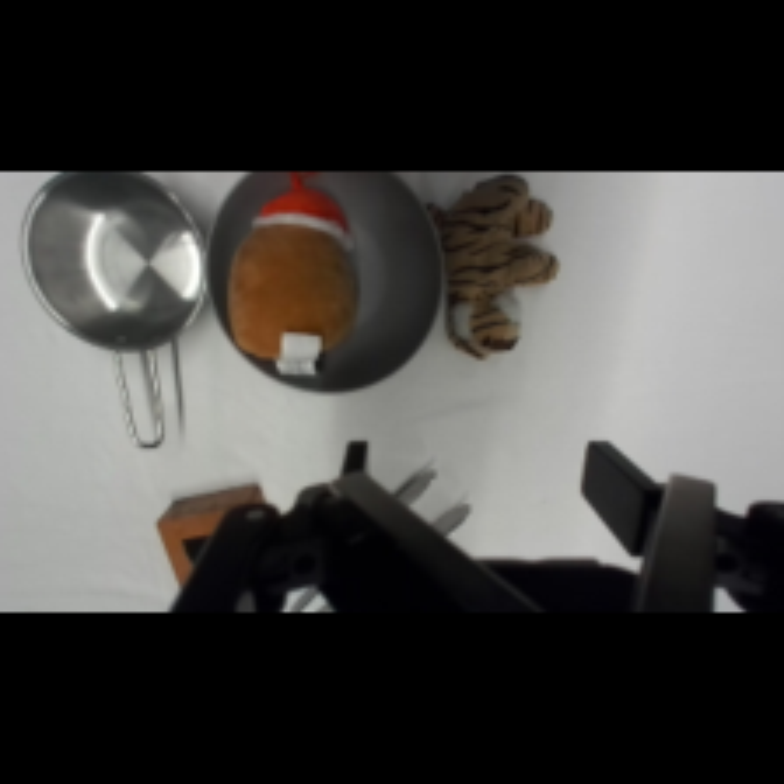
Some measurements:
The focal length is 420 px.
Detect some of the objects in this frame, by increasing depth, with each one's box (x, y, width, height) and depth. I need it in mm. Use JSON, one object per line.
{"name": "brown plush toy", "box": [231, 175, 126, 199], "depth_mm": 294}
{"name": "tiger plush toy", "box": [430, 175, 130, 185], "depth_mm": 322}
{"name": "stainless steel pot", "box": [21, 172, 185, 276], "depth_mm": 362}

